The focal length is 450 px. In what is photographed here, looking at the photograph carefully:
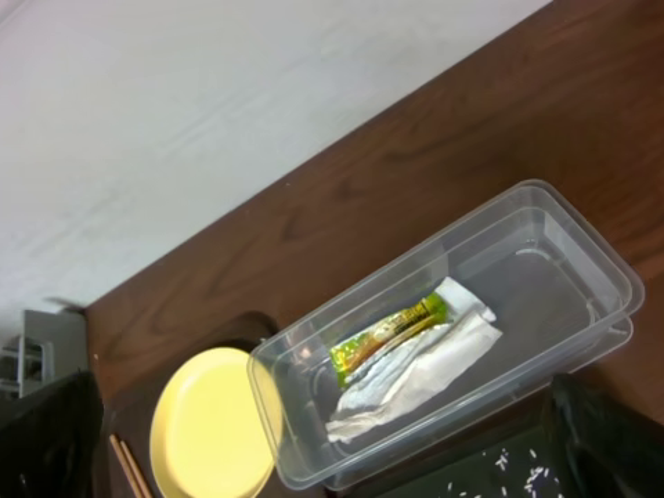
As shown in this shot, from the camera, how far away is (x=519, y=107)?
0.529 metres

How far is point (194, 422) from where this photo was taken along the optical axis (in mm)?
545

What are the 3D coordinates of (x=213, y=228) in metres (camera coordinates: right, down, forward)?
(-0.178, -0.030, 0.668)

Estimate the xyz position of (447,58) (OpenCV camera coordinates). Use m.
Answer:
(0.149, -0.247, 0.584)

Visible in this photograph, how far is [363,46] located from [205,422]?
0.487 metres

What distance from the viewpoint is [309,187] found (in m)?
0.618

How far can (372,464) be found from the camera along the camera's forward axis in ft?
1.451

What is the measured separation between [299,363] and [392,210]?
0.210 meters

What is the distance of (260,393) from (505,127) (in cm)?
40.2

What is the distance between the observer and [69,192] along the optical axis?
0.539 metres

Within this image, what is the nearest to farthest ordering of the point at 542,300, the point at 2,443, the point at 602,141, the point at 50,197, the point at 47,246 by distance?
the point at 2,443 < the point at 542,300 < the point at 602,141 < the point at 50,197 < the point at 47,246

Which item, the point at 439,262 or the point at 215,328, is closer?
the point at 439,262

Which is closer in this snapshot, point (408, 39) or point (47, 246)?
point (408, 39)

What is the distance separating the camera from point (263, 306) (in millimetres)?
574

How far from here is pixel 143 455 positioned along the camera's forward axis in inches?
22.00

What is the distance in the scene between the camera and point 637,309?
0.400 metres

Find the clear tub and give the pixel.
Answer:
(570,299)

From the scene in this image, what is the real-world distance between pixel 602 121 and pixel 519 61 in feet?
0.435
